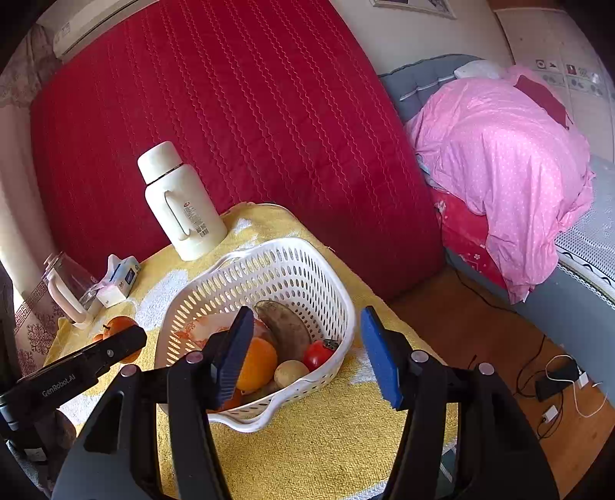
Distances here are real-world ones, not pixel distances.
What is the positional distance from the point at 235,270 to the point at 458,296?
106.4 cm

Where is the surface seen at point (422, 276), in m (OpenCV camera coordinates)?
(0.589, 0.119, 1.078)

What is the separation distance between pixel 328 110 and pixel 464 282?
1.007 metres

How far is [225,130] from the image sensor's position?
2.557ft

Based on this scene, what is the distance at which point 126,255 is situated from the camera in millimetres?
794

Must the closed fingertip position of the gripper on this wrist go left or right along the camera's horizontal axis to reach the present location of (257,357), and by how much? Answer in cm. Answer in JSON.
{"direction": "left", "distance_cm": 3.5}

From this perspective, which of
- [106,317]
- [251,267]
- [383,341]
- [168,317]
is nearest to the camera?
[383,341]

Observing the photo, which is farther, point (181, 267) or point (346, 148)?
point (346, 148)

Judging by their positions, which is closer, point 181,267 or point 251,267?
point 251,267

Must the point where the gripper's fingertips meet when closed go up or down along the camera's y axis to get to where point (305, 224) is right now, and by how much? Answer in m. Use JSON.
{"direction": "up", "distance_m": 0.144}

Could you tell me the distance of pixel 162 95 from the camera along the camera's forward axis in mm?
675

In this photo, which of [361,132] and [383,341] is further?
[361,132]

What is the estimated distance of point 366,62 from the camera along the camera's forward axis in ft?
2.625

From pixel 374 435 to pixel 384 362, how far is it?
10.1 centimetres

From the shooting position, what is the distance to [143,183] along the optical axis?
0.746 metres

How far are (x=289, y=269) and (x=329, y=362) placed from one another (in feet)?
0.472

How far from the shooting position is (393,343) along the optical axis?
8.6 centimetres

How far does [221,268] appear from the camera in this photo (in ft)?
0.798

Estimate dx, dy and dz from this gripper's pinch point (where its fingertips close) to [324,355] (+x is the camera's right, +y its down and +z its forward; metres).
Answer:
(0.013, 0.037, 0.029)

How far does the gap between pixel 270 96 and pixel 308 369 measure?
3.102ft

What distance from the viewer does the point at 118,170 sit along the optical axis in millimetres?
701

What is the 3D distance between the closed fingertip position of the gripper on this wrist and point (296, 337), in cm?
7.2

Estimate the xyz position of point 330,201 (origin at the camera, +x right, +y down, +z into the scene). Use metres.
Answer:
(0.101, -0.200, 0.908)

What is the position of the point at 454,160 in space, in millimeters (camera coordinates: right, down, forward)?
(648, -395, 816)

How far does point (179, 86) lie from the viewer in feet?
2.245

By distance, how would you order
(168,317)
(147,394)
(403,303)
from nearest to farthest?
(147,394) → (168,317) → (403,303)

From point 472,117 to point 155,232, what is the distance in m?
1.388
